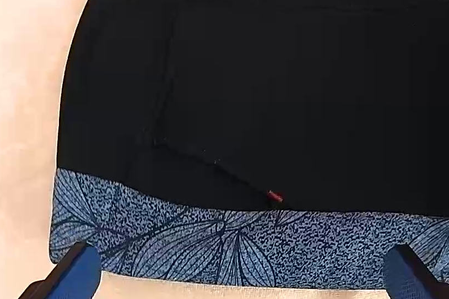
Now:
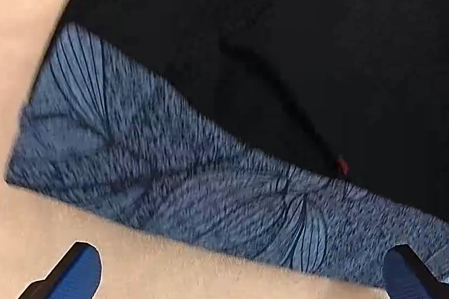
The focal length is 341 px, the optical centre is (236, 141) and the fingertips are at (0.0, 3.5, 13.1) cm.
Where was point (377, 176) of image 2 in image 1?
[317, 194]
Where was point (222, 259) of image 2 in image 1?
[202, 286]
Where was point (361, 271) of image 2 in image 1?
[323, 279]
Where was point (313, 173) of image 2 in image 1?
[247, 212]
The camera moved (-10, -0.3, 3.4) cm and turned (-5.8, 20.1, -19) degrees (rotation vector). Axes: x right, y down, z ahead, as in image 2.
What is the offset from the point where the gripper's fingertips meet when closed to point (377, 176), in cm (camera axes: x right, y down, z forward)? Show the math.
Match in image 1: (317, 194)
Lens distortion: large, but it mostly cancels out here
Corrected for the turn = (317, 194) rotated by (5.8, -20.1, 19) degrees = (182, 162)
Disparity in x = 182 - 377 = -195 px
Pixels from centre = 182 - 236 = -54 px
Depth = (focal length * move right - pixels from centre * move ahead) / disparity = (341 * (-10) - (-54) * 3.4) / (-195) = (-3410 - (-183.6)) / (-195) = -3226.4 / (-195) = 16.5 cm
Right of the camera: about 7.3 cm
Down from the camera: about 1.8 cm
From the fingertips = (right, down, depth) - fingertips = (7.3, 1.8, 16.5) - (0.0, 3.5, 13.1) = (7.3, -1.7, 3.4) cm
Between the fingers? no
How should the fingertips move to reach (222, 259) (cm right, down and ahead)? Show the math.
Match in image 1: (202, 286)
Lens distortion: large, but it mostly cancels out here
Corrected for the turn = (202, 286) rotated by (5.8, -20.1, 19) degrees = (31, 221)
Disparity in x = 31 - 222 = -191 px
Pixels from centre = 31 - 236 = -205 px
Depth = (focal length * move right - pixels from centre * move ahead) / disparity = (341 * (-10) - (-205) * 3.4) / (-191) = (-3410 - (-697)) / (-191) = -2713 / (-191) = 14.2 cm
Right of the camera: about -0.6 cm
Down from the camera: about 5.1 cm
From the fingertips = (right, down, depth) - fingertips = (-0.6, 5.1, 14.2) - (0.0, 3.5, 13.1) = (-0.6, 1.6, 1.1) cm
Between the fingers? no
